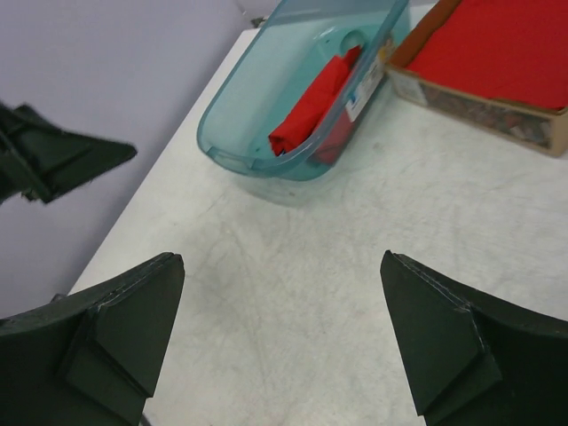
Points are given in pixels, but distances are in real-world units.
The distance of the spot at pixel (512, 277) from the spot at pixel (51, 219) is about 73.9 centimeters.
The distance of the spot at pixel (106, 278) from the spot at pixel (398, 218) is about 53.3 centimeters.
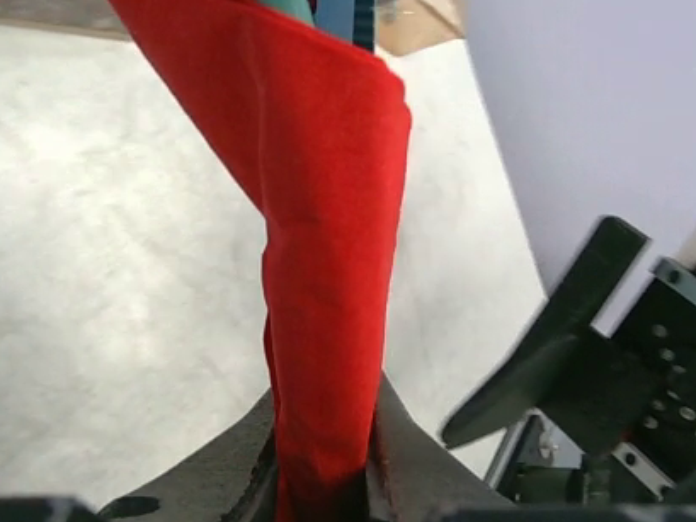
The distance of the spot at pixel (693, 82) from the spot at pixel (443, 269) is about 34.3 centimeters.
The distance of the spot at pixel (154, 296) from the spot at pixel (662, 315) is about 25.0 centimeters.
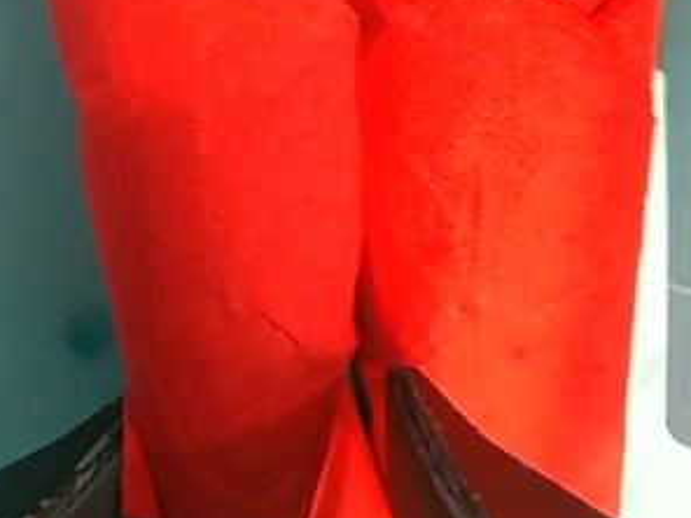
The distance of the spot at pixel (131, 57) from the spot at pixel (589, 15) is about 6.9 centimeters.
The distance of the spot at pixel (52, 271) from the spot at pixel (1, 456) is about 3.0 centimeters.
